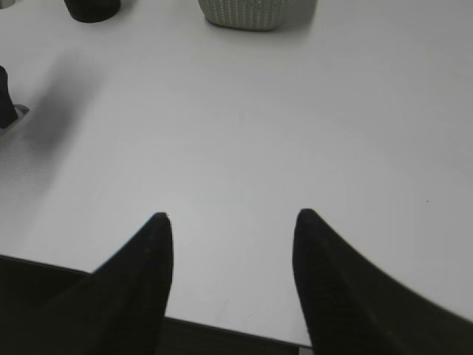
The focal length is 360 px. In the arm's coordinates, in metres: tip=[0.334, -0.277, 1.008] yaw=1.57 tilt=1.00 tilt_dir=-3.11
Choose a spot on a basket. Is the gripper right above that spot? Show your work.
Basket: at (253, 15)
Where the gripper would land: (243, 336)
Error right in the image: about 0.026 m
Error up in the image: about 0.386 m
Image right, in the arm's axes = (cos(yaw), sin(yaw)) = (cos(1.57), sin(1.57)) = (0.001, 1.000)
Image up, in the arm's axes = (-sin(yaw), cos(yaw)) = (-1.000, 0.001)
Move = error right * image right + error up * image up = 0.026 * (0.001, 1.000) + 0.386 * (-1.000, 0.001) = (-0.386, 0.026) m
New position = tip + move = (0.334, -0.277) + (-0.386, 0.026) = (-0.052, -0.251) m
Length of the move = sqrt((-0.386)^2 + 0.026^2) = 0.387 m
Lined up (within 0.02 m)? 0.387 >= 0.02, so no
